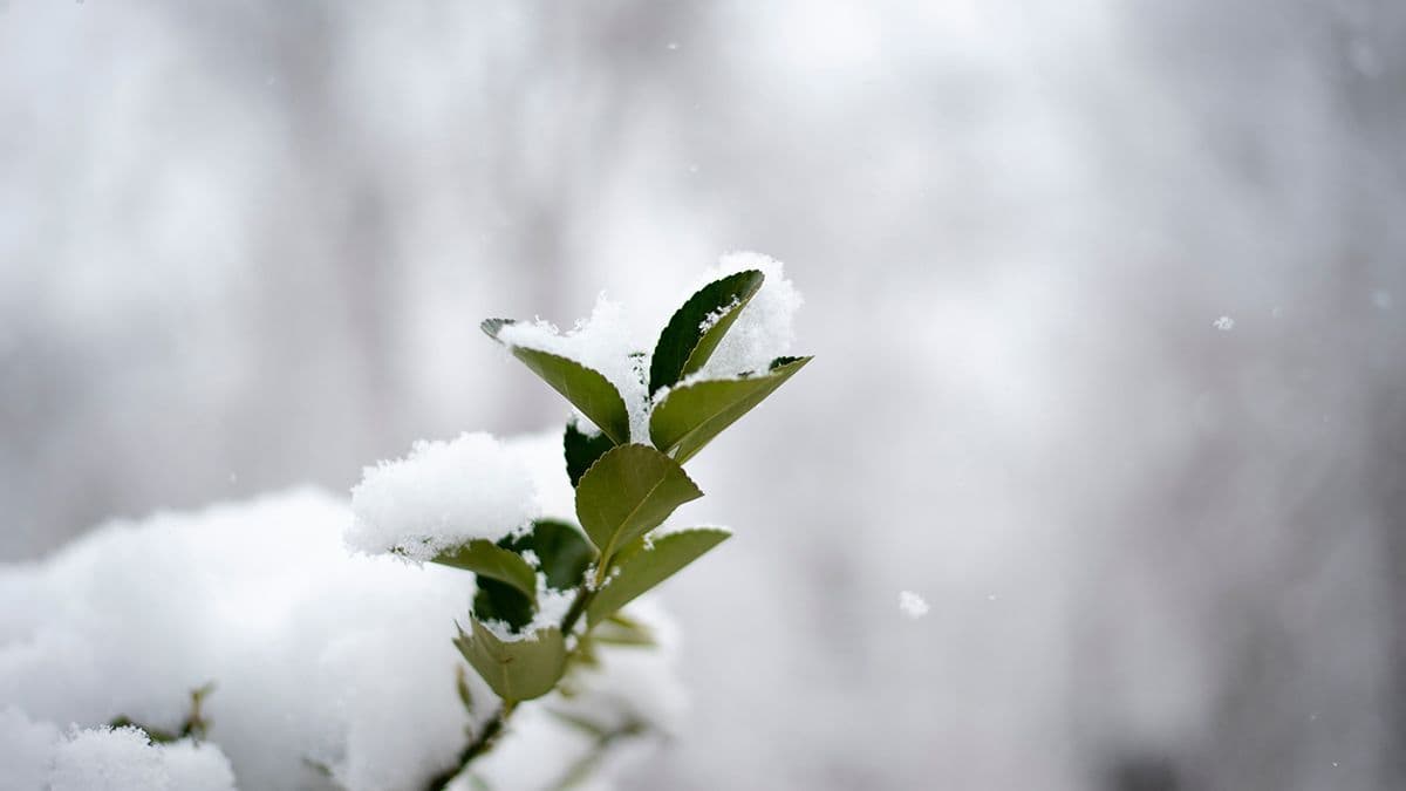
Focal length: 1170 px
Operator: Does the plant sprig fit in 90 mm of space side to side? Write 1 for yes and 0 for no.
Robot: 1
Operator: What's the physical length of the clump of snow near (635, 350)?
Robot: 58 mm
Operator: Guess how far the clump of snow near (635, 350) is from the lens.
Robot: 233 mm
